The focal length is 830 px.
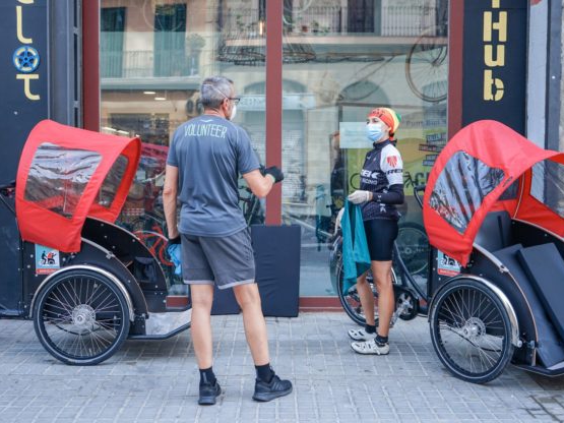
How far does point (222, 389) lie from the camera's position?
17.8ft

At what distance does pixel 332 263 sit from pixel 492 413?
319 centimetres

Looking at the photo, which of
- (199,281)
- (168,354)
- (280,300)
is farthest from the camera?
(280,300)

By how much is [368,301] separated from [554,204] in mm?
1574

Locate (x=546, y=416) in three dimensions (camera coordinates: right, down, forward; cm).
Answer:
(158, 123, 497)

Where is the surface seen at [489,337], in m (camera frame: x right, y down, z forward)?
(1.42, 0.86, 5.69)

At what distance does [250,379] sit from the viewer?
5666 millimetres

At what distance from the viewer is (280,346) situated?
6.58 m

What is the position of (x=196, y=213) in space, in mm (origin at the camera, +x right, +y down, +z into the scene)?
(-515, 9, 5027)

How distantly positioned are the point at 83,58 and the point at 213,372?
377 centimetres

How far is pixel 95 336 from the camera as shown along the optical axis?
20.5ft

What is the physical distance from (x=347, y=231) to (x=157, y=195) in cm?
261

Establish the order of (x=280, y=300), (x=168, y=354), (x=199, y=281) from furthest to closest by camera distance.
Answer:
(x=280, y=300) → (x=168, y=354) → (x=199, y=281)

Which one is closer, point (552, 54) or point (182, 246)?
point (182, 246)

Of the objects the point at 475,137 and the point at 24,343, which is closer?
the point at 475,137

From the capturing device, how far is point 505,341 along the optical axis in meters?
5.29

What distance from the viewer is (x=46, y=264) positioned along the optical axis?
19.9 ft

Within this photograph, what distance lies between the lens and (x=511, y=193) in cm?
612

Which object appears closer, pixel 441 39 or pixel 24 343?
pixel 24 343

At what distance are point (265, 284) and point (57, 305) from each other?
214 centimetres

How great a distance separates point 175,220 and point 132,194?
303cm

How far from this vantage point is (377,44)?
8095 mm

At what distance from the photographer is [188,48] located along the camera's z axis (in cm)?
815
